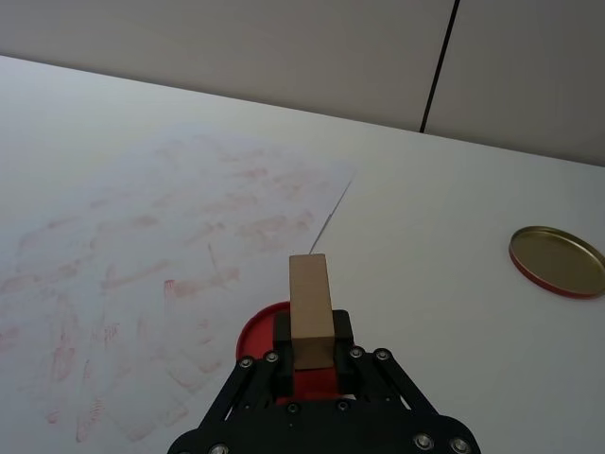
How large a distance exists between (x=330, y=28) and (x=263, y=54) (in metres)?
0.08

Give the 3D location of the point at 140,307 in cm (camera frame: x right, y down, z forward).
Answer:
(-9.9, 5.0, 23.0)

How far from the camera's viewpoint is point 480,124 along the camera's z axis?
1.264ft

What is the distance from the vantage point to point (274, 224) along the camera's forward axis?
29.1cm

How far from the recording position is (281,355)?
0.15m

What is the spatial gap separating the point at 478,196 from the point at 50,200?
36.2 cm

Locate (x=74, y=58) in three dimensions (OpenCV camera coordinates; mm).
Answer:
(-299, -224, 487)

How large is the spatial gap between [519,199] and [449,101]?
0.407 ft

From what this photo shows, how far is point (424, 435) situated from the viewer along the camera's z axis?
0.10 m

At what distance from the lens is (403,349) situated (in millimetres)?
218

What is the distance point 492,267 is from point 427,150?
0.500 ft

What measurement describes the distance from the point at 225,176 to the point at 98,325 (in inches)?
6.43

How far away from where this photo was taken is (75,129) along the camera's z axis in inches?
15.01

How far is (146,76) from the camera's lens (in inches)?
18.60

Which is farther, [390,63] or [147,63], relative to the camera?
[147,63]

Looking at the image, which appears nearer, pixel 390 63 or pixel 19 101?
pixel 390 63

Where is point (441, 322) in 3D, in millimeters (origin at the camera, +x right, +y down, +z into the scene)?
(89, 60, 234)

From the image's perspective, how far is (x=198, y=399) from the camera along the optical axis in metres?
0.19

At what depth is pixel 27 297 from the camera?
9.05 inches

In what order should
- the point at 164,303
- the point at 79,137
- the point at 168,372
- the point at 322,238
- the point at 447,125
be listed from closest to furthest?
the point at 168,372 → the point at 164,303 → the point at 322,238 → the point at 79,137 → the point at 447,125

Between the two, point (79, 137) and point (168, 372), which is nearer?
point (168, 372)

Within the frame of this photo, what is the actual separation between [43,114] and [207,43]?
194mm

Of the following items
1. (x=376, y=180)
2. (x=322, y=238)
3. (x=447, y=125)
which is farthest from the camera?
(x=447, y=125)
